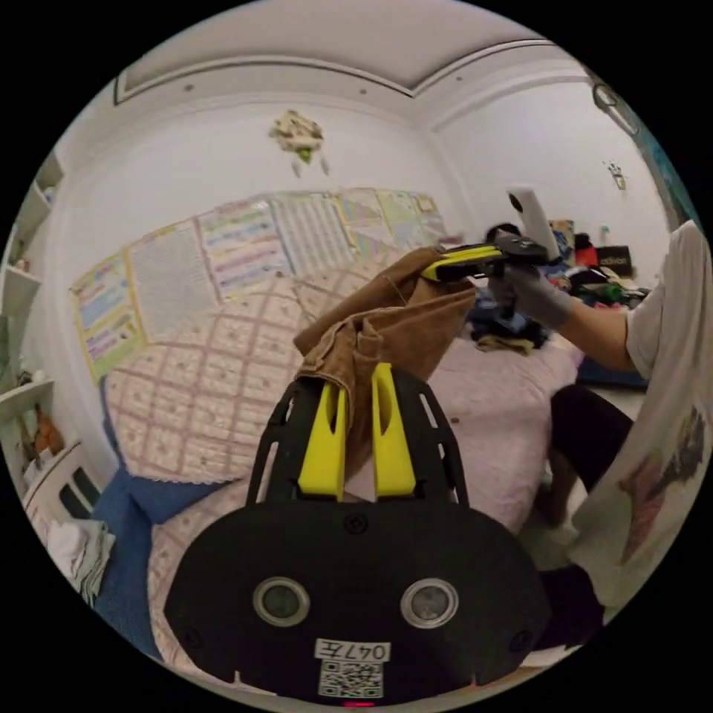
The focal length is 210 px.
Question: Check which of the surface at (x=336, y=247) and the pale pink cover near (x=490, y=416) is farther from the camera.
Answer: Checking the surface at (x=336, y=247) against the pale pink cover near (x=490, y=416), the farther from the camera turns out to be the surface at (x=336, y=247).

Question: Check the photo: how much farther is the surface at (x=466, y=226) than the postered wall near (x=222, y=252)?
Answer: Depth-wise, the surface at (x=466, y=226) exceeds the postered wall near (x=222, y=252) by 1.69 meters.

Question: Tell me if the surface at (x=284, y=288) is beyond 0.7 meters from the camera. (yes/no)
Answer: Yes

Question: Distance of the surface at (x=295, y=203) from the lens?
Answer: The depth at the surface at (x=295, y=203) is 1.57 meters.

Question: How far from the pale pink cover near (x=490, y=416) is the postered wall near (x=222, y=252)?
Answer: The real-world distance between the postered wall near (x=222, y=252) and the pale pink cover near (x=490, y=416) is approximately 2.08 meters.

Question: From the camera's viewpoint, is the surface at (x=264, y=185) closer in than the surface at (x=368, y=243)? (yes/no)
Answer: Yes

